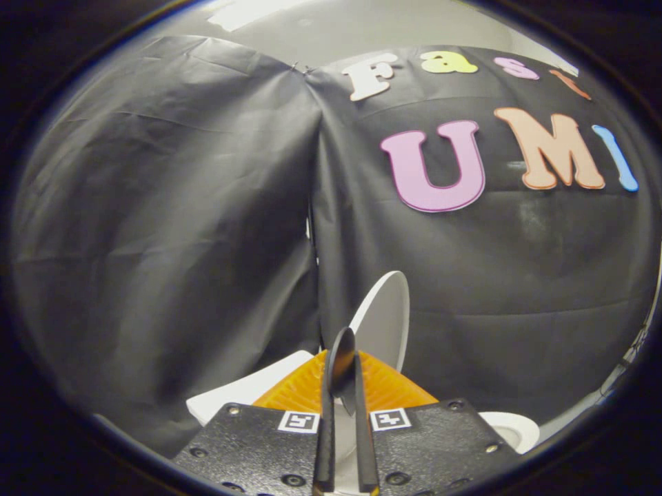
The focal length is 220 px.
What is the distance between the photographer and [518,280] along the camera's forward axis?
1.304 feet

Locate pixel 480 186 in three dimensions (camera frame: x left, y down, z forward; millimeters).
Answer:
(-381, -188, 457)

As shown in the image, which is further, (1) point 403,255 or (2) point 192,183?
(1) point 403,255

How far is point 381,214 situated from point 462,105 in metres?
0.52

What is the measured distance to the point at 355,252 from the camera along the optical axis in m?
0.60

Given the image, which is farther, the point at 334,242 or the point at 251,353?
the point at 334,242

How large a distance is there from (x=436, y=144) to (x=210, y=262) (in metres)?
0.67

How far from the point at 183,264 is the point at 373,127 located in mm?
708

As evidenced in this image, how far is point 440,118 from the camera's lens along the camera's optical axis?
508 mm

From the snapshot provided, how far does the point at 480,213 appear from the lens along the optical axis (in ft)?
1.50

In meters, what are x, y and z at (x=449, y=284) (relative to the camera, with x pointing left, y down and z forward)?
(-0.294, 0.104, 0.488)

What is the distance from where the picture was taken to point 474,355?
43.1 cm

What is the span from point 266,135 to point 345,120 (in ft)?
1.04

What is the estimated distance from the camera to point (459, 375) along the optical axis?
439mm

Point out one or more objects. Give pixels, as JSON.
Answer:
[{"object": "white toilet tank", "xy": [245, 390]}]

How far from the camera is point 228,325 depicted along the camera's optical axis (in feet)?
1.20

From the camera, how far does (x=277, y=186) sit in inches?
22.06

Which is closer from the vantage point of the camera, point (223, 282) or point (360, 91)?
point (223, 282)
